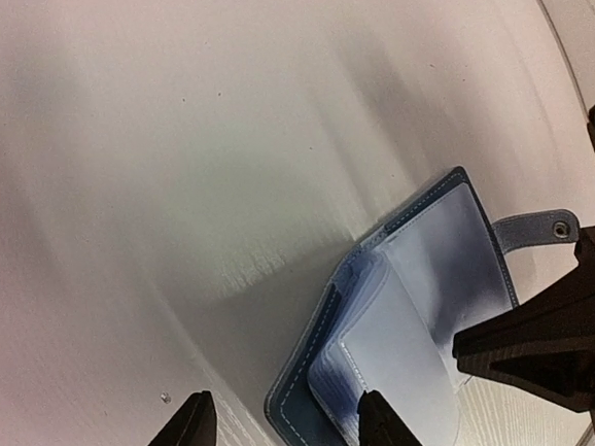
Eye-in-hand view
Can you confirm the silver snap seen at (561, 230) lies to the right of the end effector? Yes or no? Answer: yes
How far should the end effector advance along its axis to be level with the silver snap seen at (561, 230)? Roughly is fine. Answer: 7 cm
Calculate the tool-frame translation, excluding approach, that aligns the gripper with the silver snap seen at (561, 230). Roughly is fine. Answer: 14 cm right and 3 cm up
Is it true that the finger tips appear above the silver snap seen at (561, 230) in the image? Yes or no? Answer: no
